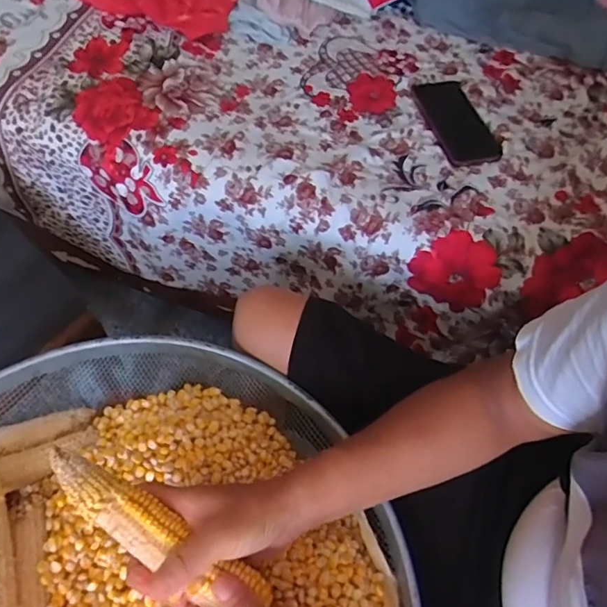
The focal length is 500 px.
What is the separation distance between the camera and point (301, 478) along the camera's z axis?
1.342 ft

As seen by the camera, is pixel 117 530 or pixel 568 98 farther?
pixel 568 98

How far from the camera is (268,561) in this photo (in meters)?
0.444

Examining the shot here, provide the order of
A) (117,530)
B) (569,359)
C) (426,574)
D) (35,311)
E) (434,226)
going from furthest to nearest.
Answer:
(35,311) → (434,226) → (426,574) → (117,530) → (569,359)

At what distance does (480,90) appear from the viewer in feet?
2.550

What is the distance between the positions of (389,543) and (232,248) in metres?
0.443

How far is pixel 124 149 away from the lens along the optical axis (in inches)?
25.79

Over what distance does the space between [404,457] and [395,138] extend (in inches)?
18.14

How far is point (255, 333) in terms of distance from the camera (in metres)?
0.543

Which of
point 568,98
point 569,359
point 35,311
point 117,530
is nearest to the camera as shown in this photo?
point 569,359

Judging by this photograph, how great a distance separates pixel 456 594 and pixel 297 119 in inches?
23.75

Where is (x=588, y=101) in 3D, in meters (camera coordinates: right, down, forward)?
(0.447, -0.317, 0.793)

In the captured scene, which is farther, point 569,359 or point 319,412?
point 319,412

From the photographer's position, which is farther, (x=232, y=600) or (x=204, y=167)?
(x=204, y=167)

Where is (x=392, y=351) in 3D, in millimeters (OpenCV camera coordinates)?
(96, 51, 540)

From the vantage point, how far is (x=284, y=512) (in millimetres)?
394

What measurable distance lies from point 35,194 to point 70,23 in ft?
0.873

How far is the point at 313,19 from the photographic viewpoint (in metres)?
0.815

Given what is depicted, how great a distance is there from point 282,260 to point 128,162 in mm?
246

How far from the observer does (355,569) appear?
447mm

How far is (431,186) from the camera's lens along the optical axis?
0.655 meters

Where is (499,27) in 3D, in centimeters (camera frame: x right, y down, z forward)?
(32.6, -46.0, 84.0)

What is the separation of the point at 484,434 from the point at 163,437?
1.009ft
